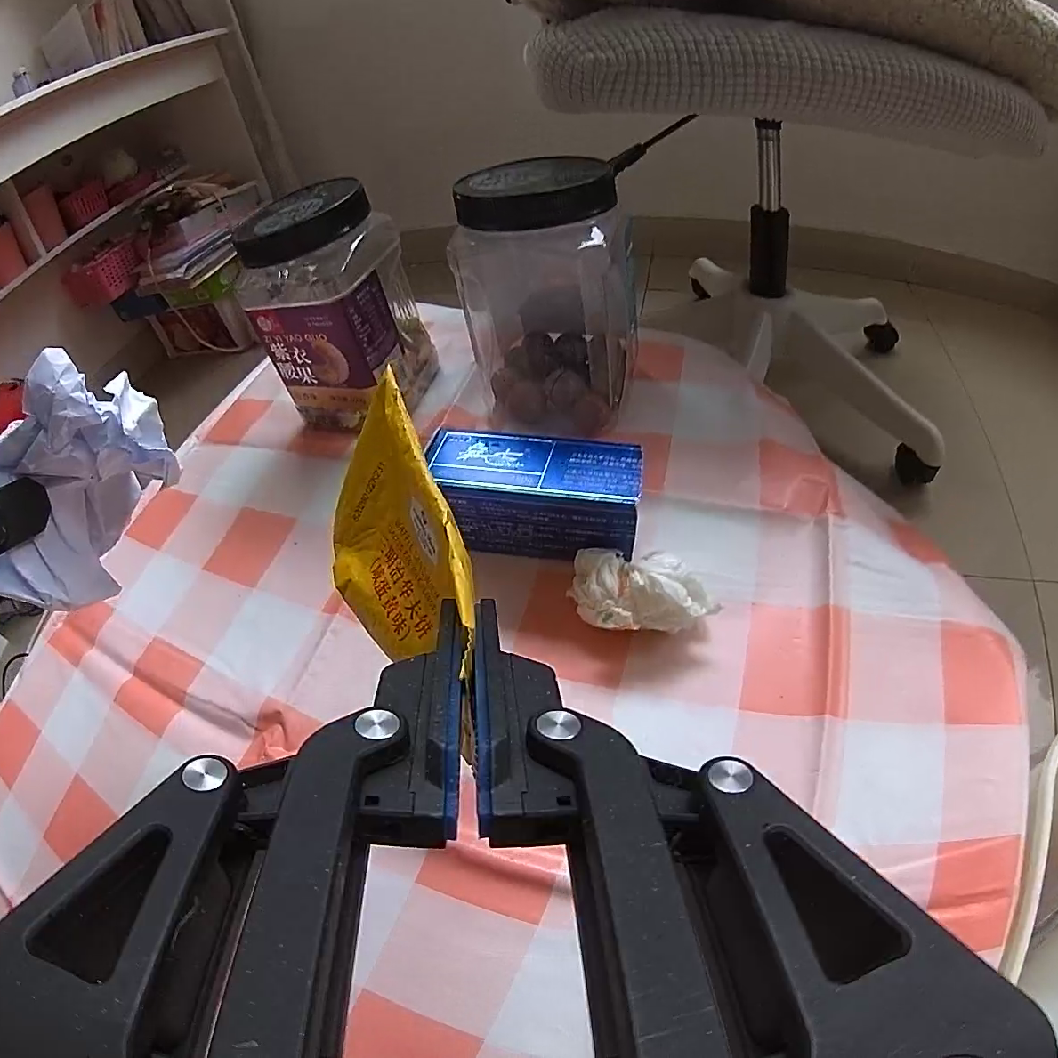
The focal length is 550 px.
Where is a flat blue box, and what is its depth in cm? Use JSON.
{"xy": [542, 480], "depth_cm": 24.5}
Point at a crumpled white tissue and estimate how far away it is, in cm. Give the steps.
Pixel: (635, 589)
Opposite edges: (641, 630), (646, 553)
Apparent size = √((646 - 641)² + (630 - 553)²) = 77 px
Real size ≈ 3.3 cm
Distance from the camera = focal length · real size / apparent size = 550 · 3.3 / 77 = 23.6 cm
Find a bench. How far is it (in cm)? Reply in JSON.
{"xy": [782, 641], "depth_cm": 21.8}
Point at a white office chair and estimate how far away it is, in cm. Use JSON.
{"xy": [782, 80], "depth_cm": 22.6}
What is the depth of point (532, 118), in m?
0.936
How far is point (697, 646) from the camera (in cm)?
23.0
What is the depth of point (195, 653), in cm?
28.9
